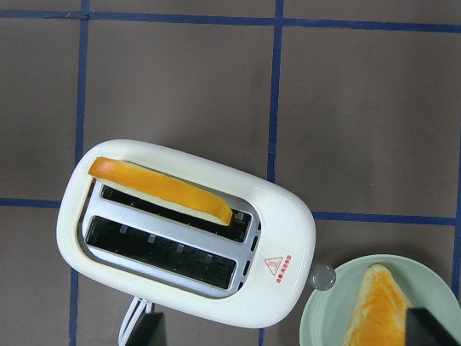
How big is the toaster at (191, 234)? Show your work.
Physical span ≈ 22.2 cm
Edge pixels: (64, 192), (308, 273)
Span in pixels = √((308 − 64)² + (273 − 192)²) = 257 px
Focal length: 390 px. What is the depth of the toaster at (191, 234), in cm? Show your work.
Distance = focal length × physical span ÷ span in pixels = 390 × 22.2 ÷ 257 = 33.7 cm
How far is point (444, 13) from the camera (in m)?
0.490
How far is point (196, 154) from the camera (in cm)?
50.0
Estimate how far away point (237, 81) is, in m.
0.497
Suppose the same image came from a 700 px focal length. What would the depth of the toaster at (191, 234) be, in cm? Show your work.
Distance = focal length × physical span ÷ span in pixels = 700 × 22.2 ÷ 257 = 60.5 cm
